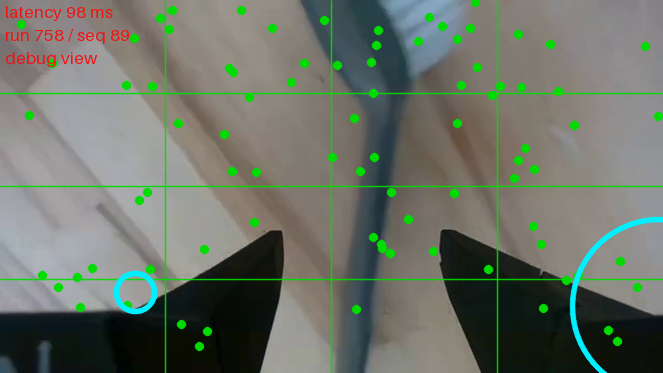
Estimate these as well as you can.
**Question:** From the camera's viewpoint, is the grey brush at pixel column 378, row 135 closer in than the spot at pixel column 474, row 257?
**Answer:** No.

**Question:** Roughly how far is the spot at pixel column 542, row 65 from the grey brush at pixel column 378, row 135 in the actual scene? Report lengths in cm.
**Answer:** About 5.9 cm.

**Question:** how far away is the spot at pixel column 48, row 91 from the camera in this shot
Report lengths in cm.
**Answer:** About 13.3 cm.

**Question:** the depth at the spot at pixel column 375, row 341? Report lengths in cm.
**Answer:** About 15.9 cm.

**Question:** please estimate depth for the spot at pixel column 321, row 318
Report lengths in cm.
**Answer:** About 15.8 cm.

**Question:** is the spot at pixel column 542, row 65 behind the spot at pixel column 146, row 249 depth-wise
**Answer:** No.

